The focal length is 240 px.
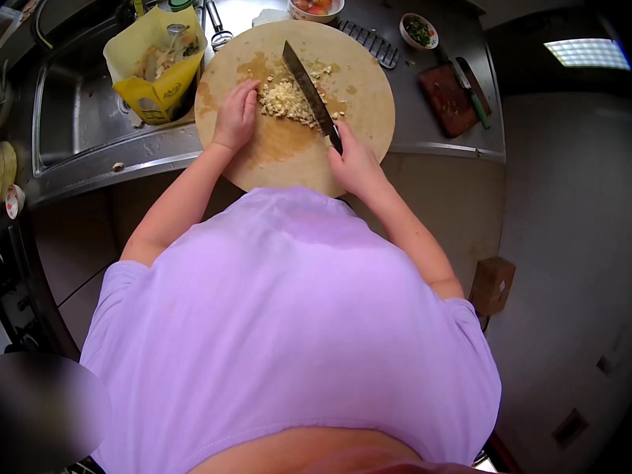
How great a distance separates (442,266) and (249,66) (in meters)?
0.485

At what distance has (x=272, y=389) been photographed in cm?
13.3

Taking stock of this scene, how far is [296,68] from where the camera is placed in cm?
37.7

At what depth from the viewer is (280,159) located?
0.432 meters

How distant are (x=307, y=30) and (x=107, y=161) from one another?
538 mm

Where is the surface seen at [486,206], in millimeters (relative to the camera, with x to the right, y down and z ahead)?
(1422, -255, 1652)

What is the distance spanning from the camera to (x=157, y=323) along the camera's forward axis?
14.3 centimetres

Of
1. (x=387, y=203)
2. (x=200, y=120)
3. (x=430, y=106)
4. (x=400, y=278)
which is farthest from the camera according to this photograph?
(x=430, y=106)

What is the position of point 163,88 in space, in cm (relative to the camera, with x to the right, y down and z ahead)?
(-27.6, -27.7, 32.2)

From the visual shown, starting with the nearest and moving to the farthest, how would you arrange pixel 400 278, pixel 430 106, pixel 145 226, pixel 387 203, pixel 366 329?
pixel 366 329 → pixel 400 278 → pixel 145 226 → pixel 387 203 → pixel 430 106

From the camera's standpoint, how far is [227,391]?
12.4 cm

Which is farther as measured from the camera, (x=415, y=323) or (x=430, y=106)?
(x=430, y=106)

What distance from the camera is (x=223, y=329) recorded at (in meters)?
0.153

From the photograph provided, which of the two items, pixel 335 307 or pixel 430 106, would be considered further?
pixel 430 106

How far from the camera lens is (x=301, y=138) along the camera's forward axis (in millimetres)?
430

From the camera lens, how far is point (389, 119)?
45.2 centimetres

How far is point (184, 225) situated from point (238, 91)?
24.3 cm

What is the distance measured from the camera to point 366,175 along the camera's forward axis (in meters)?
0.345

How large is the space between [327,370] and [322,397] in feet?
0.068

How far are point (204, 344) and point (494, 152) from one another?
0.852 m

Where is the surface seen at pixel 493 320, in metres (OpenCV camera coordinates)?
(1.633, 0.745, 1.677)

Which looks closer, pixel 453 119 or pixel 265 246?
pixel 265 246

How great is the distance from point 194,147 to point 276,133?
7.13 inches
